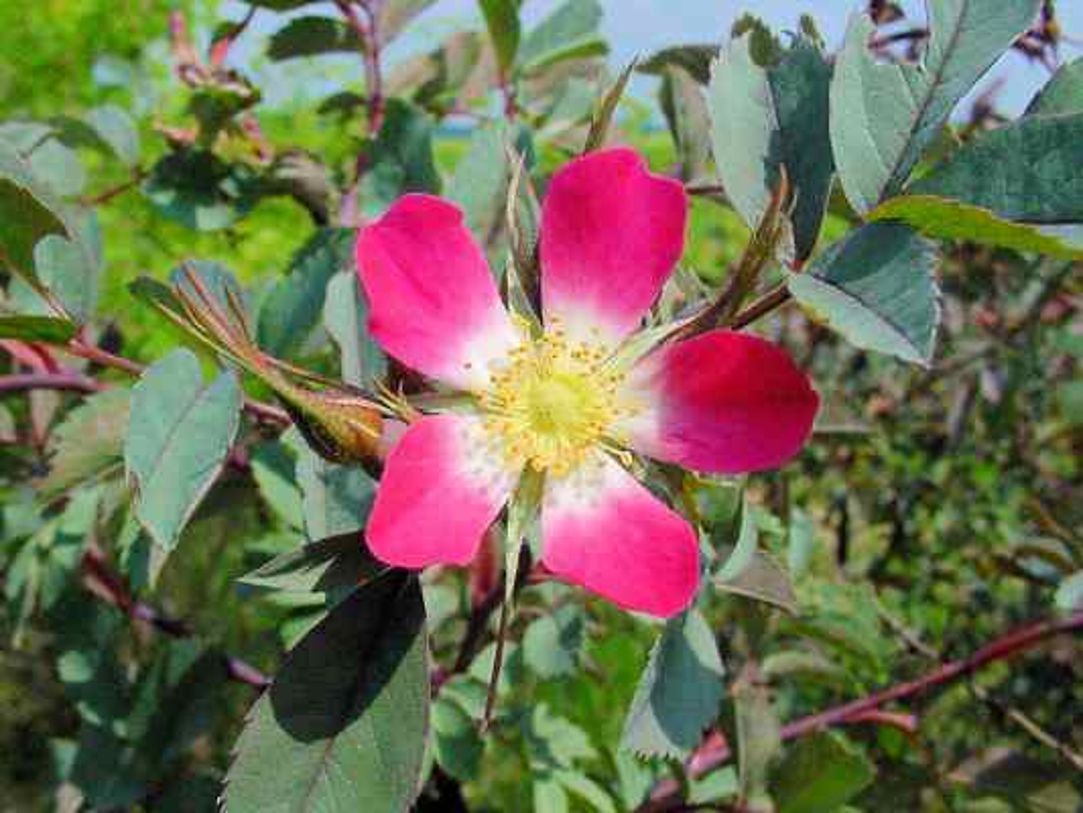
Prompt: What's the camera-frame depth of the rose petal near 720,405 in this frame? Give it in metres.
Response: ~0.145 metres.

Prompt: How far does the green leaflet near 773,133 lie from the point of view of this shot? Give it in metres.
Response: ~0.153 metres.

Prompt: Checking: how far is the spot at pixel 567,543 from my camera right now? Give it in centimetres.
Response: ~14.7 centimetres.

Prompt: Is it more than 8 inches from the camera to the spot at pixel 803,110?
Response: No.

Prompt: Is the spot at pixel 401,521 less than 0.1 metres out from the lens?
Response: No.

